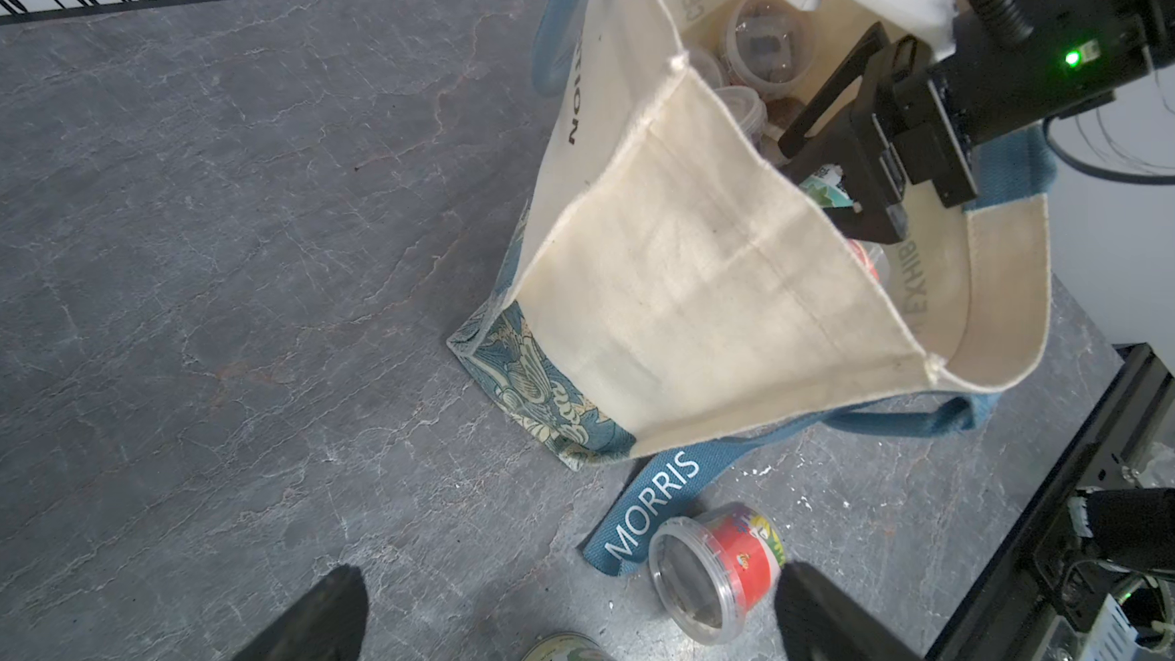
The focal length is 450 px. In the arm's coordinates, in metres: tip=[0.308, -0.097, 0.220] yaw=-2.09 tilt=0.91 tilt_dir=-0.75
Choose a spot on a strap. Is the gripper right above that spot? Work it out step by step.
Strap: at (656, 510)
Spot straight below the gripper: (476, 555)
Error right in the picture: about 0.126 m
Error up in the picture: about 0.026 m
Picture right, in the arm's axes = (cos(yaw), sin(yaw)) = (cos(-2.09), sin(-2.09)) = (-0.496, -0.868)
Picture up, in the arm's axes = (-sin(yaw), cos(yaw)) = (0.868, -0.496)
Move = error right * picture right + error up * picture up = 0.126 * (-0.496, -0.868) + 0.026 * (0.868, -0.496) = (-0.040, -0.122) m
Goal = tip + move = (0.308, -0.097) + (-0.040, -0.122) = (0.268, -0.219) m
Length of the move = sqrt((-0.040)^2 + (-0.122)^2) = 0.128 m
Lined up (within 0.02 m)? 0.128 >= 0.02, so no
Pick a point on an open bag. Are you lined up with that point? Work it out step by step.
Open bag: at (697, 288)
Spot straight below the gripper: (476, 555)
Error right in the picture: about 0.055 m
Error up in the picture: about 0.087 m
Picture right, in the arm's axes = (cos(yaw), sin(yaw)) = (cos(-2.09), sin(-2.09)) = (-0.496, -0.868)
Picture up, in the arm's axes = (-sin(yaw), cos(yaw)) = (0.868, -0.496)
Move = error right * picture right + error up * picture up = 0.055 * (-0.496, -0.868) + 0.087 * (0.868, -0.496) = (0.048, -0.091) m
Goal = tip + move = (0.308, -0.097) + (0.048, -0.091) = (0.356, -0.188) m
Length of the move = sqrt(0.048^2 + (-0.091)^2) = 0.103 m
Lined up (within 0.02 m)? 0.103 >= 0.02, so no
